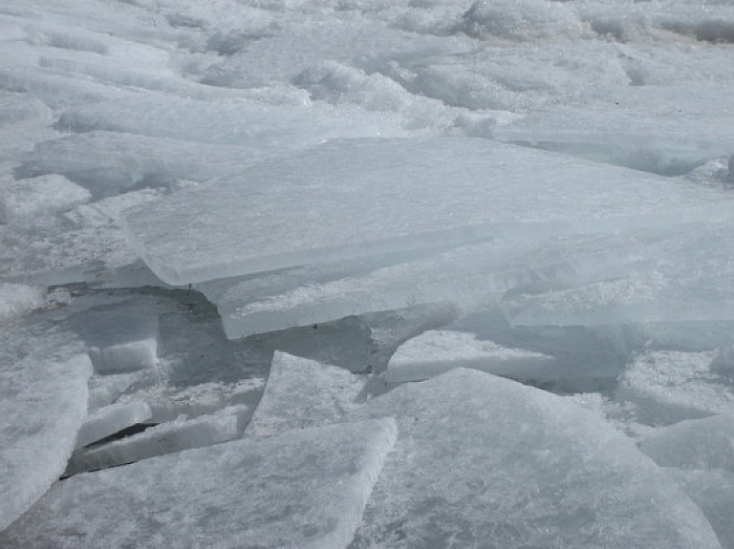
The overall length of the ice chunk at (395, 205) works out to 1.52 m.
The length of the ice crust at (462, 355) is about 0.36 m.
